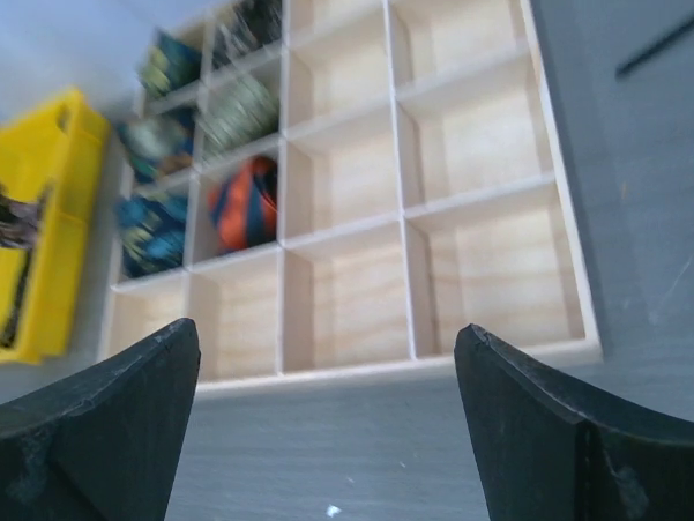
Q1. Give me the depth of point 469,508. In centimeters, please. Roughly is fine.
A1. 33 cm

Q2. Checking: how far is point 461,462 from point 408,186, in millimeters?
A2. 206 mm

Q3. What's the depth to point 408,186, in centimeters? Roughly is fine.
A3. 39 cm

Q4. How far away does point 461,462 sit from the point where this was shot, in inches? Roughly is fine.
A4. 13 in

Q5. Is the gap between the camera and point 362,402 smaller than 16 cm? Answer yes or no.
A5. no

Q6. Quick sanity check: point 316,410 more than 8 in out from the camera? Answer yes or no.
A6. yes

